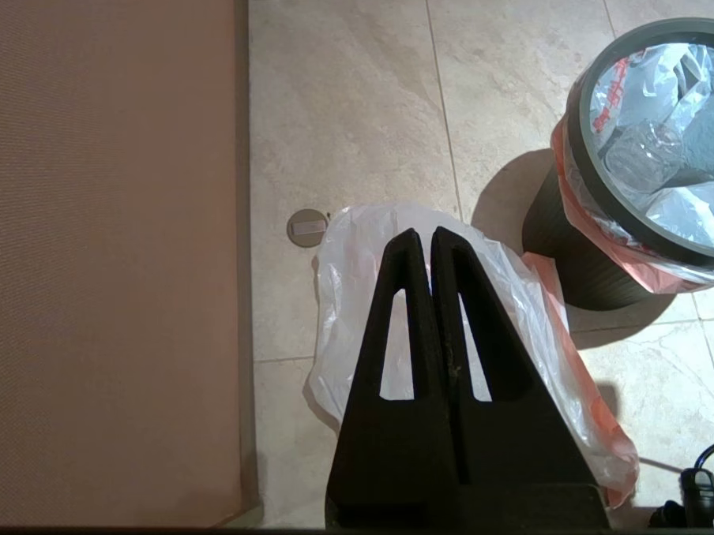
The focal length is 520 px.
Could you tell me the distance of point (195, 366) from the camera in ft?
1.569

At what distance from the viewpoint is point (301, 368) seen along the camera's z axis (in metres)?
0.658

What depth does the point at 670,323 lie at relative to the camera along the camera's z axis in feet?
2.250

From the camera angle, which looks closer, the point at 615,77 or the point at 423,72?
the point at 615,77

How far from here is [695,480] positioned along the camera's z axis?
1.441 ft

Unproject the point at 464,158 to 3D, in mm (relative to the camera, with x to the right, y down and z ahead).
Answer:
(166, -170, 794)

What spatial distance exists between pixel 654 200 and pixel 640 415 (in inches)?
12.92

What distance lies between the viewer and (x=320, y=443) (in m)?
0.632

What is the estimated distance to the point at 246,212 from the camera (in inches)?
28.74

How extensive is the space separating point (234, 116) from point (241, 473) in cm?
46.4

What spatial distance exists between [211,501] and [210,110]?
0.424 m

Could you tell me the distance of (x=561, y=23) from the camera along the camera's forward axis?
90.4cm

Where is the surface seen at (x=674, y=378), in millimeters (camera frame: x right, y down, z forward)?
(422, 148, 662)

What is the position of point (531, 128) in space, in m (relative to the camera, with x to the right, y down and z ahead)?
(0.281, -0.224, 0.816)

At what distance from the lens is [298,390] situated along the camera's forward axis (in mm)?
649

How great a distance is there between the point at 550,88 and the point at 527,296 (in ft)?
1.489

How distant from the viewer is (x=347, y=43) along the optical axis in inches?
34.67

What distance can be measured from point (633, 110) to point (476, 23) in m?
0.488

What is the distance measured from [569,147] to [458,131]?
0.375m

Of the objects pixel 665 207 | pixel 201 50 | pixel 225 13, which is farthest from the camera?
pixel 225 13

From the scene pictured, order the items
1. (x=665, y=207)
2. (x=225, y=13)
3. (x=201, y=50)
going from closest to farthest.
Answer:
(x=665, y=207) → (x=201, y=50) → (x=225, y=13)

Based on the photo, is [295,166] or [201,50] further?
[295,166]

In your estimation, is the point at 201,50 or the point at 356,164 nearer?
the point at 201,50
